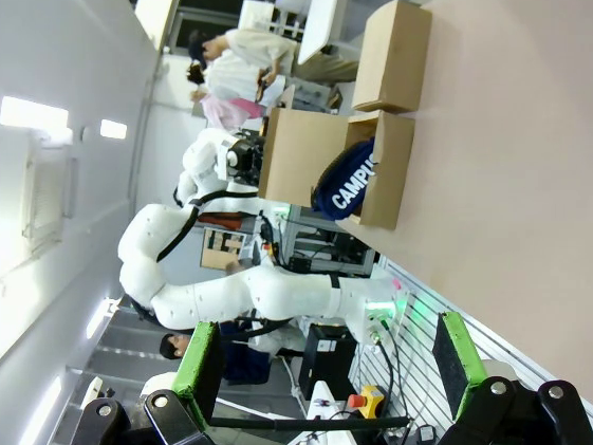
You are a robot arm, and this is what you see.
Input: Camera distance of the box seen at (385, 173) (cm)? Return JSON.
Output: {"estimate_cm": 77.8}
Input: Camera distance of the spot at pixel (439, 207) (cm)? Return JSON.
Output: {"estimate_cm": 65.9}
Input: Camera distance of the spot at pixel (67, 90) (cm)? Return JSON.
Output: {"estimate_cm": 271.8}
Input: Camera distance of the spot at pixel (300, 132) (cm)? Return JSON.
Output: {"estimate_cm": 101.1}
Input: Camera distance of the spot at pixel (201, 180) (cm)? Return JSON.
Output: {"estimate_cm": 115.7}
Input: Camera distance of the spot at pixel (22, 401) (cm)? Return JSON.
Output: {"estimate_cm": 228.5}
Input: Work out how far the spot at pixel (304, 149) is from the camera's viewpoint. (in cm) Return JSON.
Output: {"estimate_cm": 101.0}
